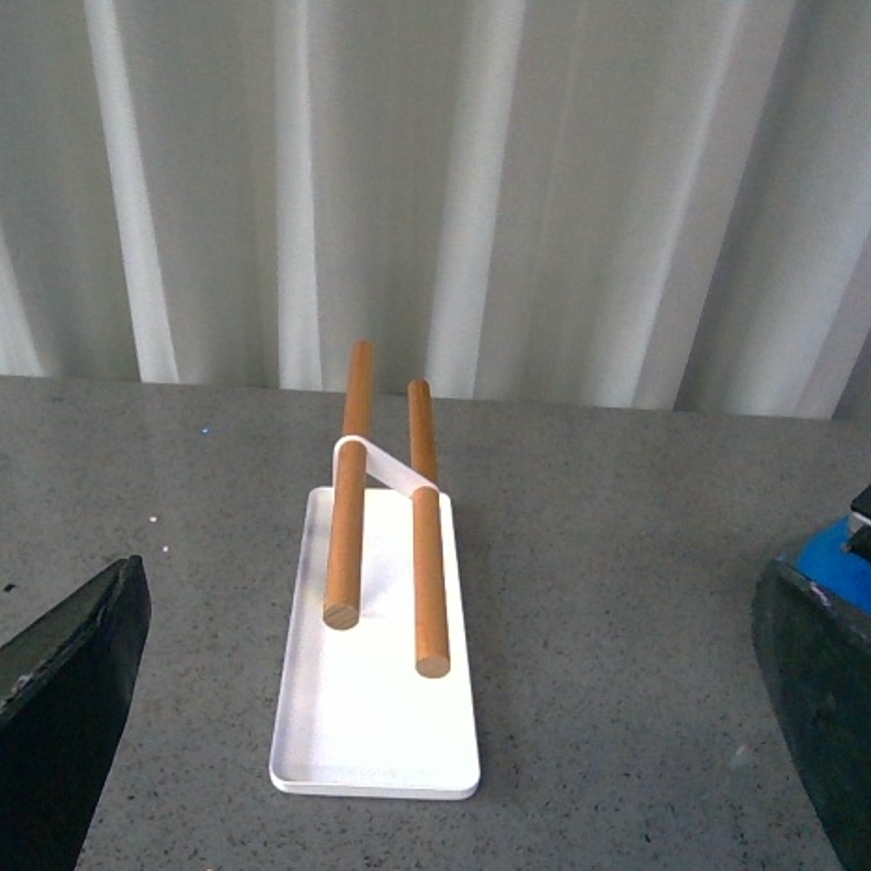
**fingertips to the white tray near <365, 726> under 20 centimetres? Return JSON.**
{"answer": false}

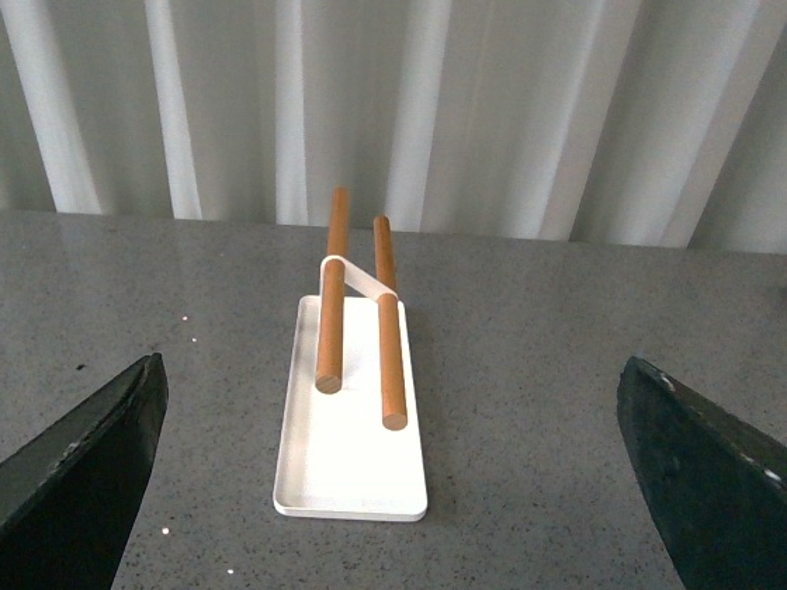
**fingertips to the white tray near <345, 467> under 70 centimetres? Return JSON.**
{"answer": true}

